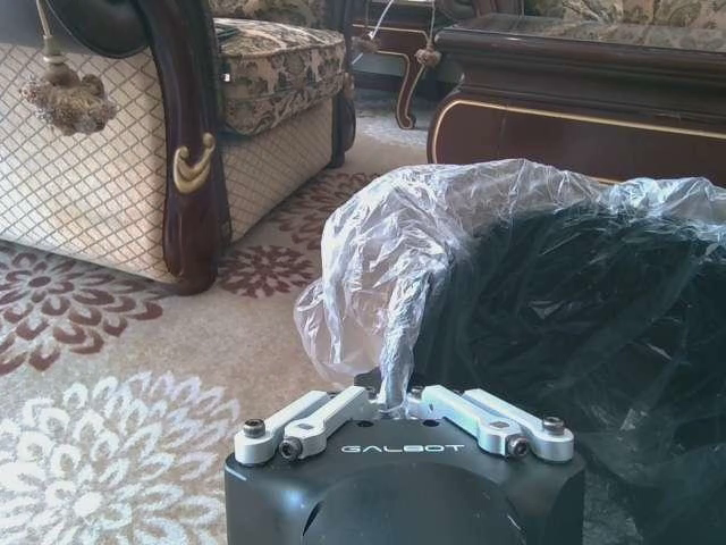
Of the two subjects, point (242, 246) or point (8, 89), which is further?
point (242, 246)

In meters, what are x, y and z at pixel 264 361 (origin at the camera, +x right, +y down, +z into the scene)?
(-0.173, 0.143, 0.767)

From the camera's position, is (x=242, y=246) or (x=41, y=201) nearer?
(x=41, y=201)

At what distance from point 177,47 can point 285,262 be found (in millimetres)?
484

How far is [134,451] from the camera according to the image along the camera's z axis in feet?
1.970

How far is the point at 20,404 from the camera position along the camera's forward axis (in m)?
0.653

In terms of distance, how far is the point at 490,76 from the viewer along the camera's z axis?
2.240ft

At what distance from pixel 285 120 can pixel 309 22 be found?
333mm

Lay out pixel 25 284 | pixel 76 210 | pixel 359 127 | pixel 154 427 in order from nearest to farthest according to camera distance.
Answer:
pixel 154 427
pixel 76 210
pixel 25 284
pixel 359 127

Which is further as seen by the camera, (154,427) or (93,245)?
(93,245)

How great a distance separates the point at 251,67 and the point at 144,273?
430 millimetres

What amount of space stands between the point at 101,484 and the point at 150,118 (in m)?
0.534

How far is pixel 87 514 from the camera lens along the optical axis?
529 mm

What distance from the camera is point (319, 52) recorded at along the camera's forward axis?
102.9cm

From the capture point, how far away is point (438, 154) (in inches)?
30.63

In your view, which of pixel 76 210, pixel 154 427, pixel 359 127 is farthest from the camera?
pixel 359 127

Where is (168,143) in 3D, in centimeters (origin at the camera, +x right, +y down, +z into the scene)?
(-32.5, -22.1, 73.0)

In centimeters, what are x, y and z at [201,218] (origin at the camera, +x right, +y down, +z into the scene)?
(-30.5, -11.0, 82.6)

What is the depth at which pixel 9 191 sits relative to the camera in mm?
833

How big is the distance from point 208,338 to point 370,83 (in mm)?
2189

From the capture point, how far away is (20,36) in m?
0.541

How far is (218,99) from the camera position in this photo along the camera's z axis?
80.1cm

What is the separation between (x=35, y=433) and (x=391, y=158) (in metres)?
1.353
